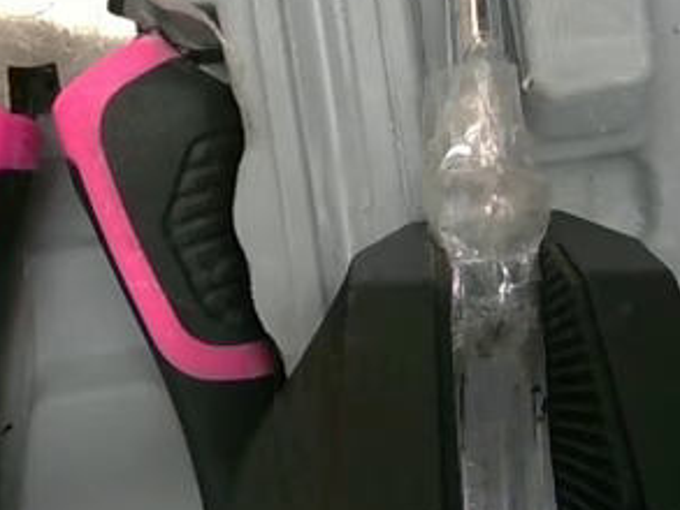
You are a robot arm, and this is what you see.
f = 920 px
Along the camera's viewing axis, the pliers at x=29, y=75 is 11.7 cm out.
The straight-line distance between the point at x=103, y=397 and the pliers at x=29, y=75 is 4.2 cm.
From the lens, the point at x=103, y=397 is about 12.1 cm away.
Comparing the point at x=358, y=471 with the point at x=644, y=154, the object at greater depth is the point at x=644, y=154.
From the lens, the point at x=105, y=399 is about 12.1 cm away.
